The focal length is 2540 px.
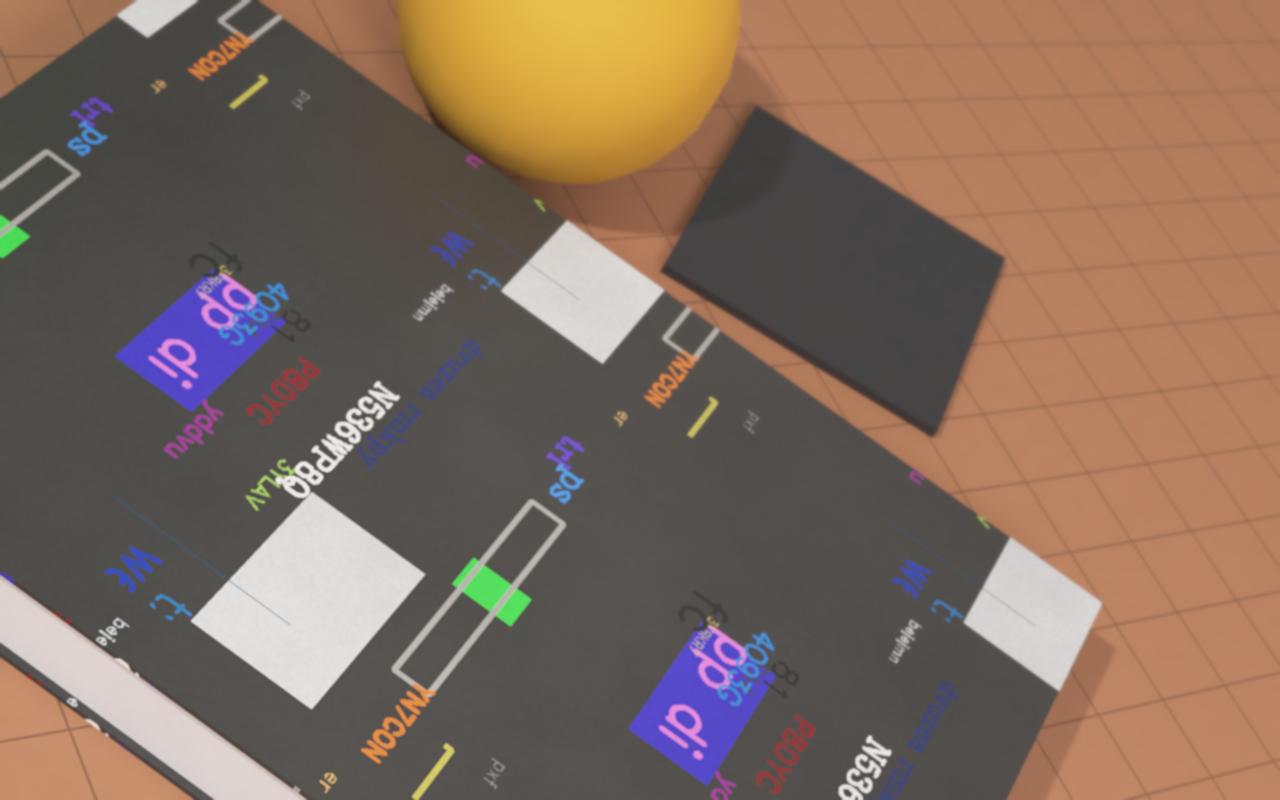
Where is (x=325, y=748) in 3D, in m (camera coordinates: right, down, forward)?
(-0.045, 0.050, 0.366)

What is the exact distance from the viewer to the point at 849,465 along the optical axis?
0.45m

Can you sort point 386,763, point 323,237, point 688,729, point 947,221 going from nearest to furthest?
point 386,763 → point 688,729 → point 323,237 → point 947,221

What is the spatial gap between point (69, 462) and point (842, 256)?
0.19m

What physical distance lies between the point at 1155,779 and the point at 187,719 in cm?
18.7

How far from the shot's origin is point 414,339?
1.405 ft

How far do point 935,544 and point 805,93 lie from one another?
0.457 ft

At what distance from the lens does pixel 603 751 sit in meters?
0.39

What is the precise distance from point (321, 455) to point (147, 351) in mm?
32

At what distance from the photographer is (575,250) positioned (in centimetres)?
46.0

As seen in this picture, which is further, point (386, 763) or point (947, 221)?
point (947, 221)

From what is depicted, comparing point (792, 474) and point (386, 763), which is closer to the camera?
point (386, 763)

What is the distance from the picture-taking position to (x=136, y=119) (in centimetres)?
43.4

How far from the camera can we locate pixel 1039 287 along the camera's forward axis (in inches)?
21.39

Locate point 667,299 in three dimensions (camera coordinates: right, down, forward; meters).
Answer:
(0.005, -0.018, 0.462)

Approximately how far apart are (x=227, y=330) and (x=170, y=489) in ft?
0.12

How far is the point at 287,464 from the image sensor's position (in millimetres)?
398

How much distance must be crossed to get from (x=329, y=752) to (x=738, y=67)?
0.23 meters

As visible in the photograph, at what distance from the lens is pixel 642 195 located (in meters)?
0.51

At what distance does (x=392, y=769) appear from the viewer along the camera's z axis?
1.211 ft

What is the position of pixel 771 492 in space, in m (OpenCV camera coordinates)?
(0.023, 0.016, 0.441)

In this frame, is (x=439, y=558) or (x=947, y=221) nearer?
(x=439, y=558)

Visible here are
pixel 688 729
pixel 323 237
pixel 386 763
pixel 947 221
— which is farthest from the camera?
pixel 947 221
